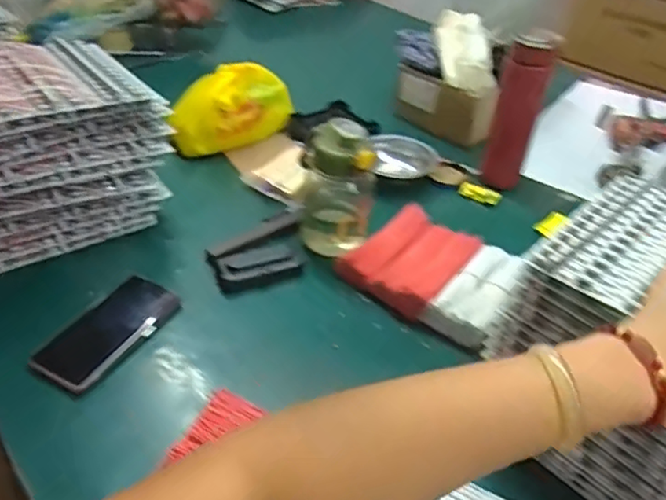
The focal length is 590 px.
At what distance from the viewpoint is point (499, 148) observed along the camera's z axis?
0.87 meters

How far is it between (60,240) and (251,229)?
243 millimetres

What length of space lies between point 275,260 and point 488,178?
0.37 metres

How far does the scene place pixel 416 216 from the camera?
798mm

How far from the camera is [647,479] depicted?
477 millimetres

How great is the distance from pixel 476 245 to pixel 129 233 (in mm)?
450

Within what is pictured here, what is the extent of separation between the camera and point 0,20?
1087mm

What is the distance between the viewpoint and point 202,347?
2.104 feet

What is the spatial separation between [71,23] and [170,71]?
212mm

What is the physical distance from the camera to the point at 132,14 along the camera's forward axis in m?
1.14

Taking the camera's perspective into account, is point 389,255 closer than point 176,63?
Yes

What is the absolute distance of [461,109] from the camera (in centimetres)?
96.7

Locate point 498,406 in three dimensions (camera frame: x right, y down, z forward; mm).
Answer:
(88, 83, 322)

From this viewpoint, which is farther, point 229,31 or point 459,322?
point 229,31

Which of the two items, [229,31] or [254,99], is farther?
[229,31]

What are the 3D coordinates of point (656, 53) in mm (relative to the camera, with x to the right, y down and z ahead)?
(1047, -636, 1990)

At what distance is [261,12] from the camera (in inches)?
55.65

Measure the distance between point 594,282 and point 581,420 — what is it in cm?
15.5

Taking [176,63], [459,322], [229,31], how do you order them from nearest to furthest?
1. [459,322]
2. [176,63]
3. [229,31]

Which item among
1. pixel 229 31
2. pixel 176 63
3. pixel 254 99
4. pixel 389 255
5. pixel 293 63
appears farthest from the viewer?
pixel 293 63

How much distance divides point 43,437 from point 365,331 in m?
0.38

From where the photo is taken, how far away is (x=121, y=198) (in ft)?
2.42

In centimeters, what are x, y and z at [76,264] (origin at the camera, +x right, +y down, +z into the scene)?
(-32.9, 1.9, 73.7)
